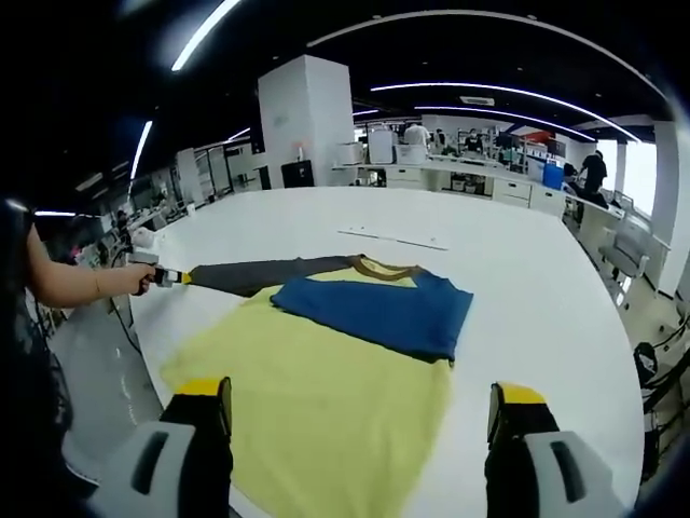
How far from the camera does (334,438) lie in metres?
0.18

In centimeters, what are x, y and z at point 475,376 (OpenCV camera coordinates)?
(14.0, 11.5, 22.2)

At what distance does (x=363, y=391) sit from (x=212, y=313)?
310mm

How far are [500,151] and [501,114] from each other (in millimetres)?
1572

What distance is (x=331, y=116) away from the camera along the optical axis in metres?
2.56

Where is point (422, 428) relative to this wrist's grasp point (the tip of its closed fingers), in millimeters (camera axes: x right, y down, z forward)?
(53, 92, 52)

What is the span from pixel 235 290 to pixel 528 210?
3.600 ft

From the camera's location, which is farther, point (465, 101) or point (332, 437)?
point (465, 101)

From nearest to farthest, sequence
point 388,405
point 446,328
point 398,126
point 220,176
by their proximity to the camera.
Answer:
1. point 388,405
2. point 446,328
3. point 398,126
4. point 220,176

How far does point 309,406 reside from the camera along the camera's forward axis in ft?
0.70

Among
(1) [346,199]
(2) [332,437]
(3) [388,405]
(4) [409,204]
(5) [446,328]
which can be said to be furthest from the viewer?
(1) [346,199]

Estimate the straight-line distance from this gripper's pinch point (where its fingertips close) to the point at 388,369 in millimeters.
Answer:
132

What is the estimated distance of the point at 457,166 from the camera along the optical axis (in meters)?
2.25

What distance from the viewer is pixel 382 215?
73.2cm

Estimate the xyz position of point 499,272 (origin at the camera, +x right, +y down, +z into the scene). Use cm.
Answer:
(29.0, -1.0, 39.6)

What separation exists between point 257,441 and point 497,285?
435 millimetres

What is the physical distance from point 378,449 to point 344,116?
11.999 feet

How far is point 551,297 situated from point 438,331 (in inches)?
10.27

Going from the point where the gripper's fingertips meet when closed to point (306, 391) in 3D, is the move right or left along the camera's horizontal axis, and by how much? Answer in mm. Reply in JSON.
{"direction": "left", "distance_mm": 67}

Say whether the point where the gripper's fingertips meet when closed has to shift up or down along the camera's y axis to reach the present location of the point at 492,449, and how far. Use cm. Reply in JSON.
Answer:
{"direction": "down", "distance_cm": 1.7}

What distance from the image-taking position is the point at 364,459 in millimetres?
159

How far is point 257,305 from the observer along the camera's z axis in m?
0.36

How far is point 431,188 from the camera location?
8.374 ft

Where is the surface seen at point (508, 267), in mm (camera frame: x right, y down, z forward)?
(324, -22, 407)

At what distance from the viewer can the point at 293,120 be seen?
94.56 inches

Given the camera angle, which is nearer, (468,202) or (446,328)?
(446,328)

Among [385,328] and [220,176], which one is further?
[220,176]
